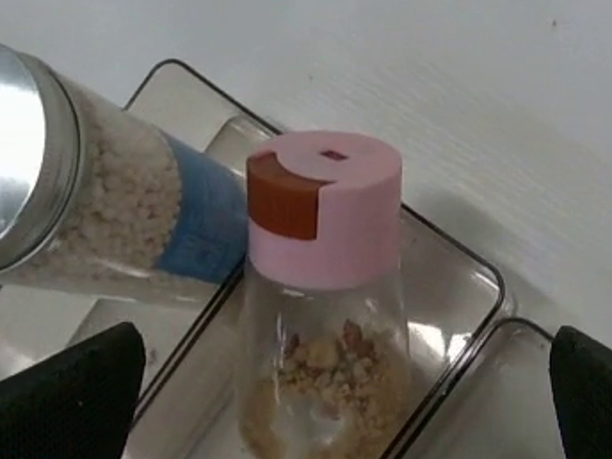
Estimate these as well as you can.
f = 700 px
What's the camera's distance to the grey cap at pixel x=18, y=184?
A: 16.6 centimetres
B: 11.5 centimetres
C: 24.0 centimetres
A

Give me the range from the camera to the pink-capped bottle at pixel x=319, y=290.
A: 20.4 centimetres
B: 33.4 centimetres
C: 54.5 centimetres
D: 89.0 centimetres
A

The grey cap at pixel x=18, y=184 to the pink-capped bottle at pixel x=319, y=290, how far?
A: 28.0 centimetres
B: 15.3 centimetres
C: 50.9 centimetres
D: 8.4 centimetres
D

distance the surface at x=534, y=184 and the surface at x=386, y=184
A: 5.2 centimetres
B: 10.0 centimetres
B

What depth does the camera see the surface at x=408, y=95 at?
A: 20.0 centimetres
B: 13.5 centimetres
C: 29.6 centimetres
C

Estimate the distance that separates the surface at x=579, y=233 and the surface at x=422, y=417.
A: 1.7 centimetres
B: 3.0 centimetres
C: 9.4 centimetres
D: 5.3 centimetres
C

How far from the camera would you say the surface at x=386, y=184 is?
A: 92.6 centimetres
B: 19.8 centimetres
C: 42.8 centimetres
D: 200.5 centimetres
B

